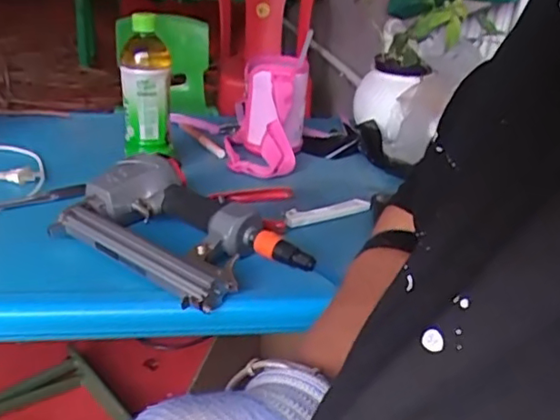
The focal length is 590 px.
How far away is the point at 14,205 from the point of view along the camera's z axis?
2.247 feet

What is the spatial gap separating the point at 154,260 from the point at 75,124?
0.547 m

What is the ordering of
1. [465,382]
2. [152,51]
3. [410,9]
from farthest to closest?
[410,9]
[152,51]
[465,382]

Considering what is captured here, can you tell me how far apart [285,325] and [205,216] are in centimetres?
18.2

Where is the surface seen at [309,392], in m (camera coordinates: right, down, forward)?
(0.012, 0.075, 0.240)

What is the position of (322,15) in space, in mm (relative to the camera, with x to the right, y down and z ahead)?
(172, -793, 2384)

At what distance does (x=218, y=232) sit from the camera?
590 mm

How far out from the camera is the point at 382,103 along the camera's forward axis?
0.916 metres

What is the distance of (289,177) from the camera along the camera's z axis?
819 mm

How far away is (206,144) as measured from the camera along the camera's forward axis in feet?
2.980

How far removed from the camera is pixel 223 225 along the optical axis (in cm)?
59.1

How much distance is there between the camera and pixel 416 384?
154 millimetres

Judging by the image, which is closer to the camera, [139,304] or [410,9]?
[139,304]

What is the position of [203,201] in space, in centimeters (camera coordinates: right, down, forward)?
(-9.0, -1.0, 68.7)

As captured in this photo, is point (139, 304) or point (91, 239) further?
point (91, 239)

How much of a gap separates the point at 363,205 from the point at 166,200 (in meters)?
0.247

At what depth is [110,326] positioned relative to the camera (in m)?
0.531

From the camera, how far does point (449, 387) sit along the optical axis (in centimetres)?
14.8

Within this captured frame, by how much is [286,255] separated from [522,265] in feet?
1.399

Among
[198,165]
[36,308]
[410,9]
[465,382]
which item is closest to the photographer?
[465,382]

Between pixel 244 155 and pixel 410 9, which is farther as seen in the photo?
pixel 410 9

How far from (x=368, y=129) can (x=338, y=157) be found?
70 mm
